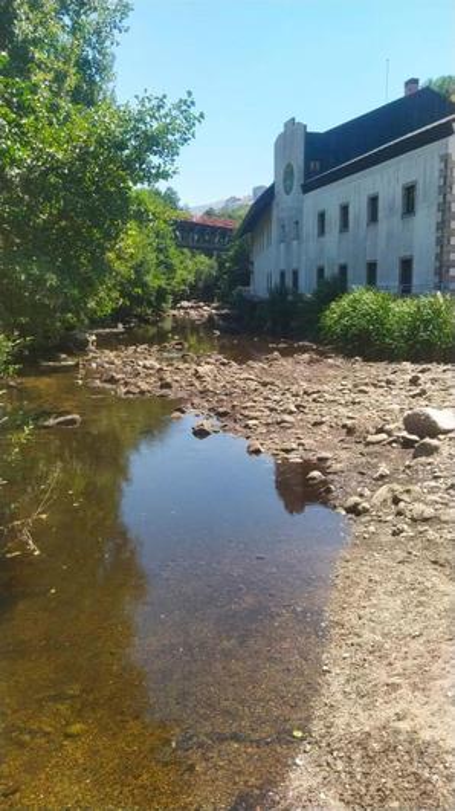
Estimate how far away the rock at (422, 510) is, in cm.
583.4
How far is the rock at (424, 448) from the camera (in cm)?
747.7
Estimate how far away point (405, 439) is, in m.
8.20
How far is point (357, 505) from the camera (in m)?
6.61
